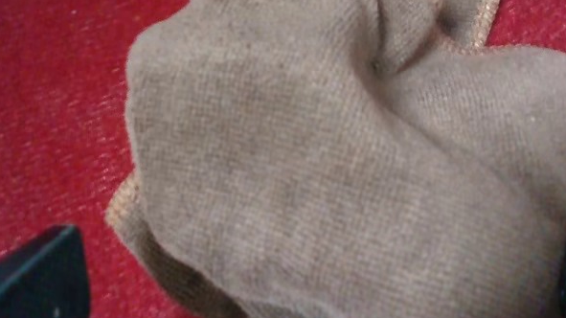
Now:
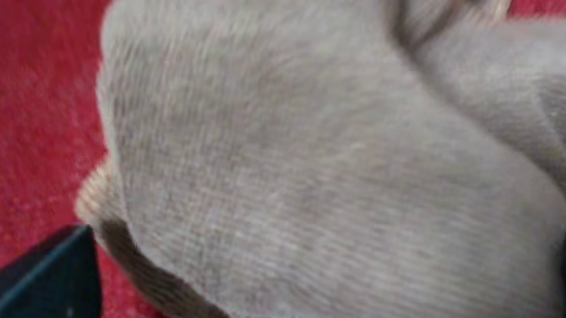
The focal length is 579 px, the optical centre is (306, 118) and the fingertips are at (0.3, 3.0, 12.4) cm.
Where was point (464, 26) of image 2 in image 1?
[440, 55]
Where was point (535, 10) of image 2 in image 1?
[513, 35]
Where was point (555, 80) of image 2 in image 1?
[515, 100]
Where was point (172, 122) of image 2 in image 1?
[181, 136]
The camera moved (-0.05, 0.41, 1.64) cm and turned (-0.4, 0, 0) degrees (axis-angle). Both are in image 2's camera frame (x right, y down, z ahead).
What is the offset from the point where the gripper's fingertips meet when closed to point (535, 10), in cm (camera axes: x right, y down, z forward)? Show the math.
In image 1: (513, 35)
Lens distortion: small
Without the rotation = (513, 35) rotated by (0.4, 0, 0) degrees = (513, 31)
Shift in x = 513 - 535 = -22 px
Pixels from centre = 513 - 306 = 207 px
Depth = (focal length × move right - pixels from centre × move ahead) / shift = (579 × (-0.05) - 207 × 1.64) / (-22) = (-28.95 - 339.48) / (-22) = -368.43 / (-22) = 16.7 cm
Right of the camera = (x - centre x) × depth / focal length = (535 - 306) × 16.7 / 579 = 6.6 cm
Down from the camera = (y - centre y) × depth / focal length = (10 - 118) × 16.7 / 579 = -3.1 cm
Offset = (right, down, depth) - fingertips = (6.6, -3.1, 16.7) - (0.3, 3.0, 12.4) = (6.3, -6.1, 4.3) cm
If I closed now, would that point be between the fingertips? no
